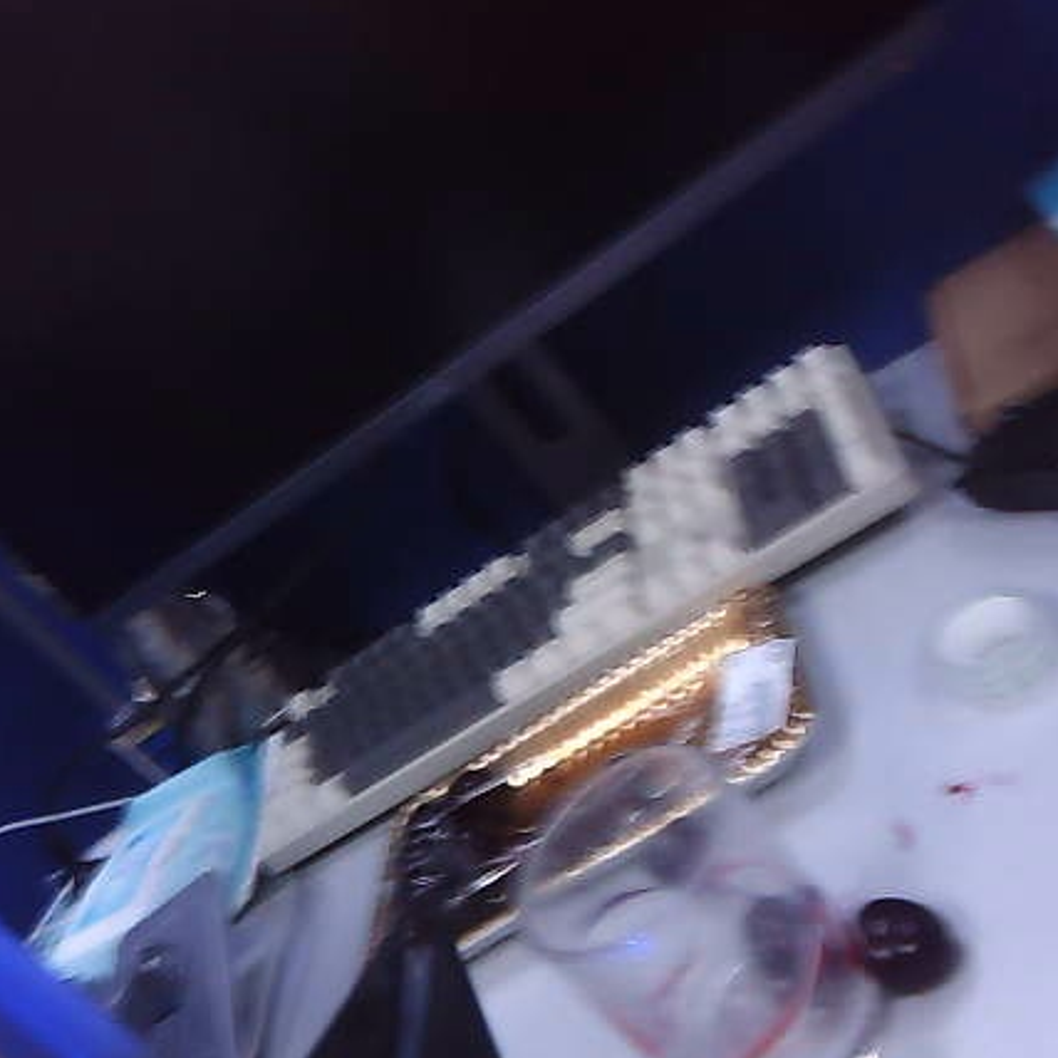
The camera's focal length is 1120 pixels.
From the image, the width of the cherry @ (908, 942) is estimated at 0.03 meters.
